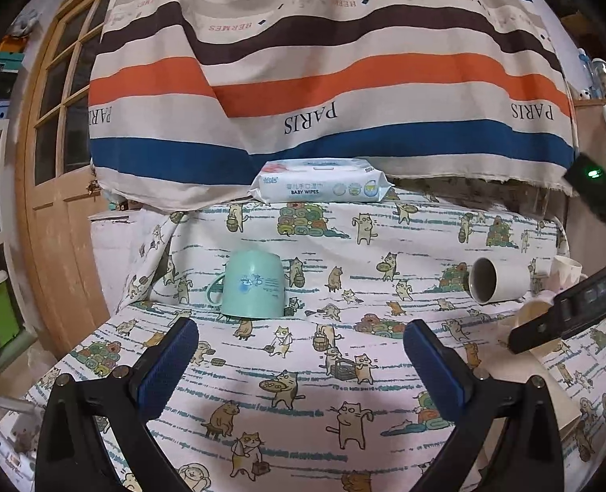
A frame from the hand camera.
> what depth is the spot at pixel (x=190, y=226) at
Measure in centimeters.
It's about 36.5 centimeters away.
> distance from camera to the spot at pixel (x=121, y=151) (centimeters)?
That's 31.1 centimeters.
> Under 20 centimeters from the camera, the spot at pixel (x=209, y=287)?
no
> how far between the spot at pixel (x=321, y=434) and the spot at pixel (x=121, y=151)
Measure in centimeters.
Best guess: 48.1 centimeters.
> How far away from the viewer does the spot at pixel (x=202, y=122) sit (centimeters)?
Its depth is about 31.9 centimeters.
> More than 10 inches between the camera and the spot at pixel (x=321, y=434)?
no
